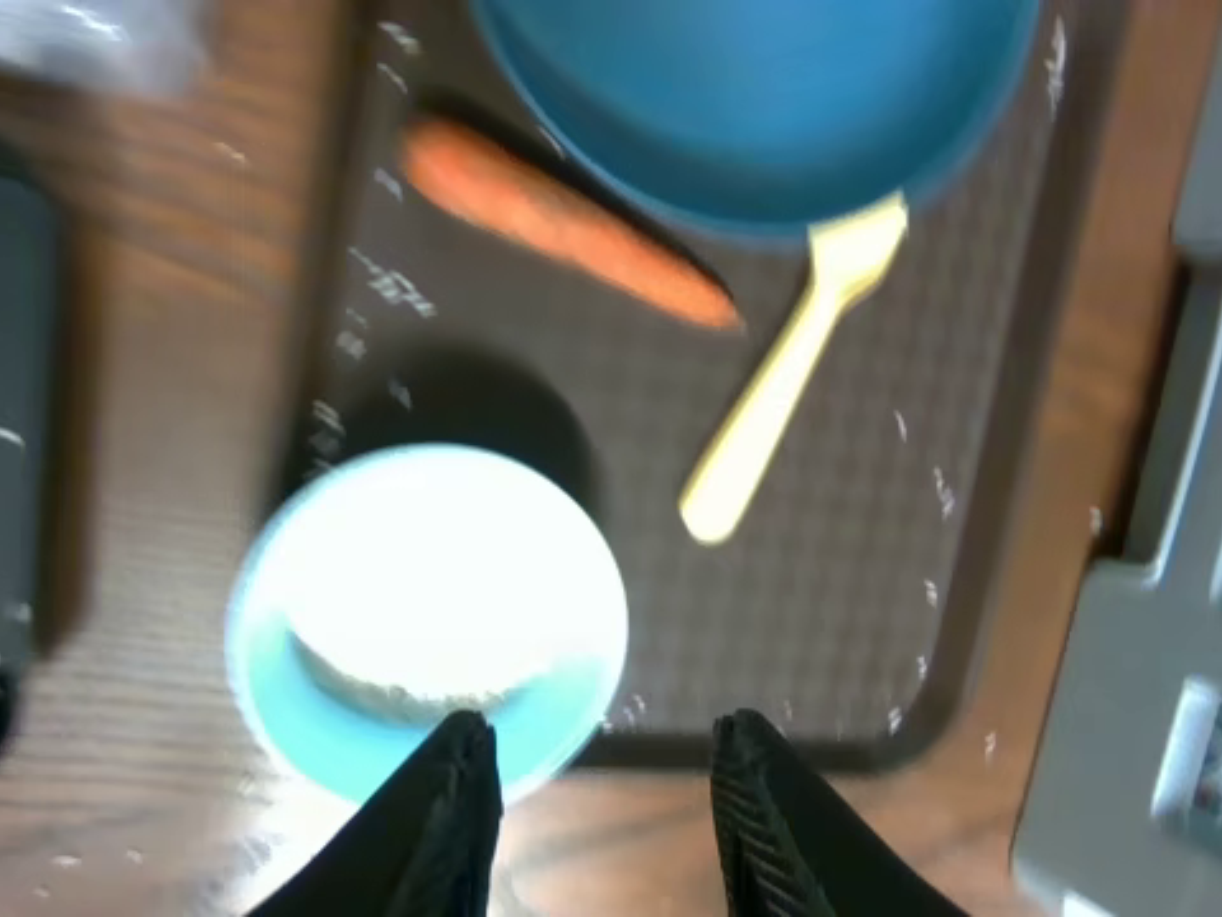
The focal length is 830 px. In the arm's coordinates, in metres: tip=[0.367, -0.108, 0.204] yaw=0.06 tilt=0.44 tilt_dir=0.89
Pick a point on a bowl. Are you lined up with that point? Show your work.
Bowl: at (434, 526)
Where the gripper would land: (422, 492)
Gap right in the picture ≈ 0.005 m
Gap up in the picture ≈ -0.015 m
Picture right, in the arm's axes = (cos(yaw), sin(yaw)) = (cos(0.06), sin(0.06)) = (0.998, 0.060)
Picture up, in the arm's axes = (-sin(yaw), cos(yaw)) = (-0.060, 0.998)
Move = gap right × picture right + gap up × picture up = 0.005 × (0.998, 0.060) + (-0.015) × (-0.060, 0.998) = (0.006, -0.015) m
Goal = tip + move = (0.367, -0.108) + (0.006, -0.015) = (0.373, -0.123) m
Length of the move = √(0.006² + (-0.015)²) = 0.016 m
Lined up (within 0.02 m)? 0.016 < 0.02, so yes
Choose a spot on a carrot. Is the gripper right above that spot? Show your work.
Carrot: at (469, 177)
Where the gripper would land: (422, 492)
Gap right in the picture ≈ 0.017 m
Gap up in the picture ≈ 0.100 m
Picture right, in the arm's axes = (cos(yaw), sin(yaw)) = (cos(0.06), sin(0.06)) = (0.998, 0.060)
Picture up, in the arm's axes = (-sin(yaw), cos(yaw)) = (-0.060, 0.998)
Move = gap right × picture right + gap up × picture up = 0.017 × (0.998, 0.060) + 0.100 × (-0.060, 0.998) = (0.011, 0.101) m
Goal = tip + move = (0.367, -0.108) + (0.011, 0.101) = (0.378, -0.007) m
Length of the move = √(0.011² + 0.101²) = 0.102 m
Lined up (within 0.02 m)? 0.102 ≥ 0.02, so no
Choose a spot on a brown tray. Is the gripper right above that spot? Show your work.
Brown tray: at (808, 622)
Where the gripper would land: (422, 492)
Gap right in the picture ≈ 0.161 m
Gap up in the picture ≈ -0.068 m
Picture right, in the arm's axes = (cos(yaw), sin(yaw)) = (cos(0.06), sin(0.06)) = (0.998, 0.060)
Picture up, in the arm's axes = (-sin(yaw), cos(yaw)) = (-0.060, 0.998)
Move = gap right × picture right + gap up × picture up = 0.161 × (0.998, 0.060) + (-0.068) × (-0.060, 0.998) = (0.165, -0.058) m
Goal = tip + move = (0.367, -0.108) + (0.165, -0.058) = (0.532, -0.166) m
Length of the move = √(0.165² + (-0.058)²) = 0.175 m
Lined up (within 0.02 m)? 0.175 ≥ 0.02, so no
